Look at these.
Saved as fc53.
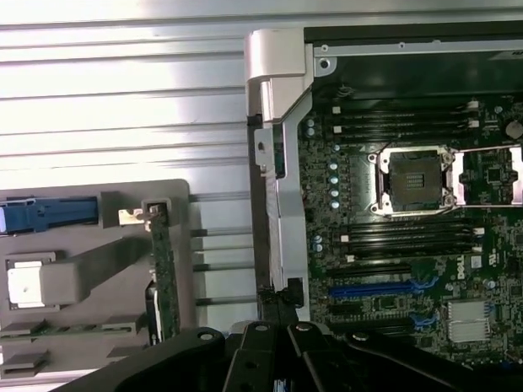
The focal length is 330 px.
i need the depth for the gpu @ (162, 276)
30.7 centimeters
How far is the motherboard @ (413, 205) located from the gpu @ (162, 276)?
27.1 centimeters
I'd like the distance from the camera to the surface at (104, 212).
33.1 centimeters
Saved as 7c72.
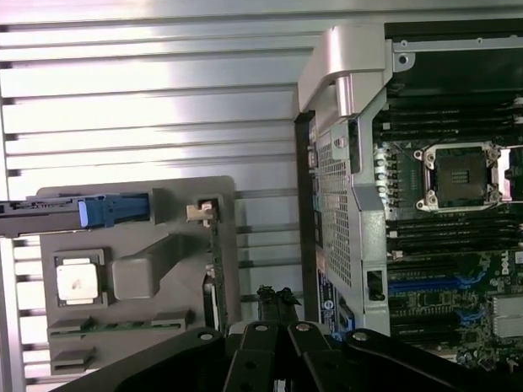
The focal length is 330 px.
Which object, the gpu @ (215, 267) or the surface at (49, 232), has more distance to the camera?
the gpu @ (215, 267)
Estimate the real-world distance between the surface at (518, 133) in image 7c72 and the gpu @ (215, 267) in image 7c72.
36.0 centimeters
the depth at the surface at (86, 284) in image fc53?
23.8 centimeters
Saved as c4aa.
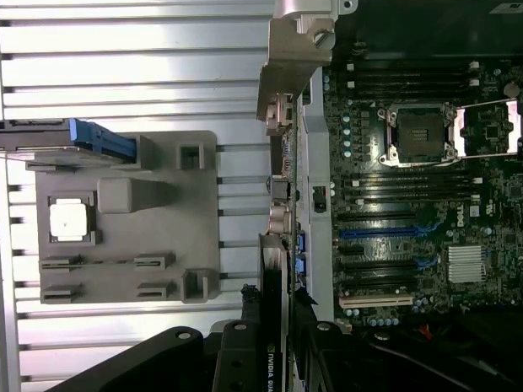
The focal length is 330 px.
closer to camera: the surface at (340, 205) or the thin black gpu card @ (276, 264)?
the thin black gpu card @ (276, 264)
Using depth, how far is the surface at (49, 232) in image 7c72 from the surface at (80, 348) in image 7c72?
21.6 centimeters
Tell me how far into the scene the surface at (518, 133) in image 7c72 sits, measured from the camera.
36.6 centimeters
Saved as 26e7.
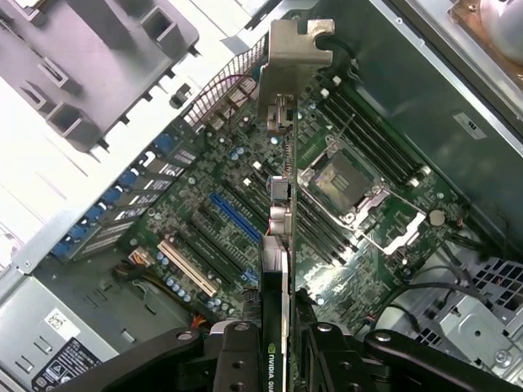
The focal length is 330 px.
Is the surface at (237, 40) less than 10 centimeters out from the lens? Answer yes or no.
no
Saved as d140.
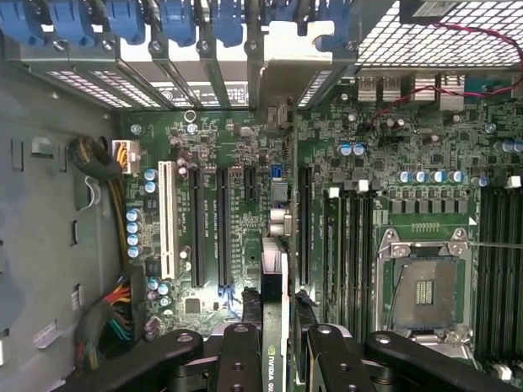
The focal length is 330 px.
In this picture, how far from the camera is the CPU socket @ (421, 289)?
26.0 centimeters
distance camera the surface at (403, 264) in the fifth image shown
25.7 centimeters
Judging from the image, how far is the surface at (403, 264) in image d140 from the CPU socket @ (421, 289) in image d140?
2.7 centimeters
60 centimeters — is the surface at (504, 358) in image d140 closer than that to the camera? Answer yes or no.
yes
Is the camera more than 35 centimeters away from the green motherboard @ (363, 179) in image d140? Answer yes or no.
no
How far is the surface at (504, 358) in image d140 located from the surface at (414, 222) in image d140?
13.2 centimeters
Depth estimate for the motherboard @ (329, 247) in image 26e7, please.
39.7 centimeters
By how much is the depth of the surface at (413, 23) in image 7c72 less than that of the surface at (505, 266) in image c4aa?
19.9 centimeters
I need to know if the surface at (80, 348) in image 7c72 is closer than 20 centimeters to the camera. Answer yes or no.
no
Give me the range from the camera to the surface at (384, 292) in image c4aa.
40.1 centimeters
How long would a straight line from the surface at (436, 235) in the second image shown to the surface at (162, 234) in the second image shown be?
30.3 centimeters
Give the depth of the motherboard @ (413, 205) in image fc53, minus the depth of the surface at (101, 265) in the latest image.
13.9 centimeters
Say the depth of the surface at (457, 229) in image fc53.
36.5 centimeters
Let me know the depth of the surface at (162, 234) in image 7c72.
37.0 centimeters
